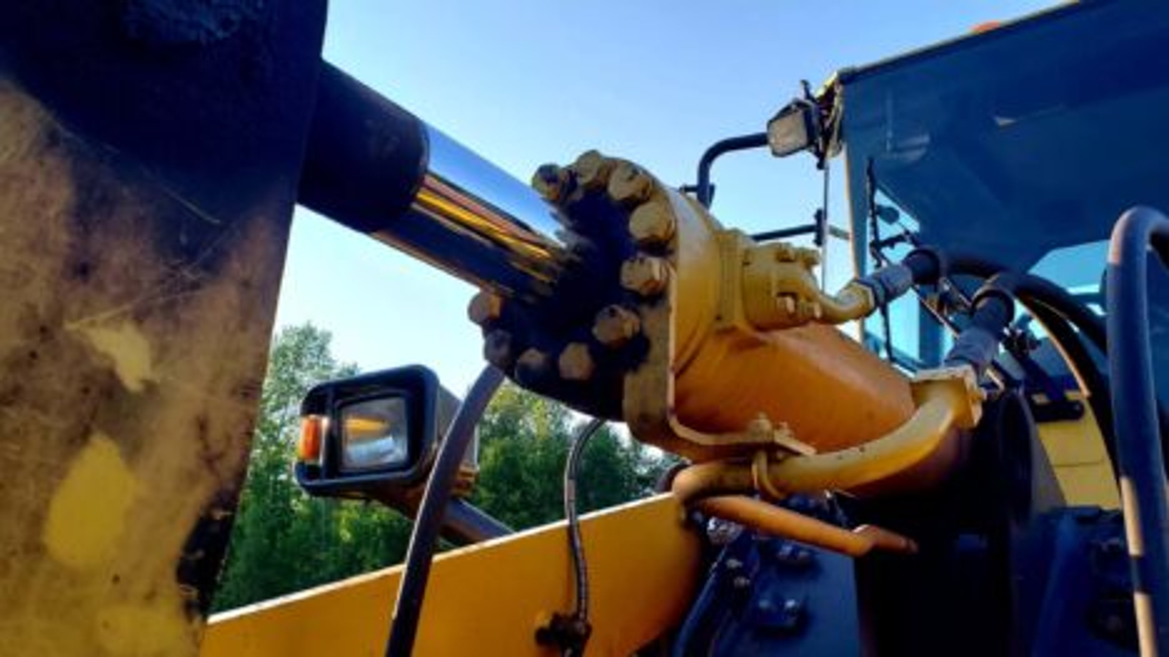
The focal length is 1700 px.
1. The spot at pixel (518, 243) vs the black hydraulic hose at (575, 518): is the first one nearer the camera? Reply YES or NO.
YES
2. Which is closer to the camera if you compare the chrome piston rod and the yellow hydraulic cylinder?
the chrome piston rod
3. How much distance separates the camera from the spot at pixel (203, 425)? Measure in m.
1.57 meters
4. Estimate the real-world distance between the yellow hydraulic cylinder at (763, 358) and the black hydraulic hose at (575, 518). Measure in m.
0.98 meters
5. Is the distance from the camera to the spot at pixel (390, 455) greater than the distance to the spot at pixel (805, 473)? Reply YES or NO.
YES
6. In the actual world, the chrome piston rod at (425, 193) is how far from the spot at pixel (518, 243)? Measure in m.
0.16 meters
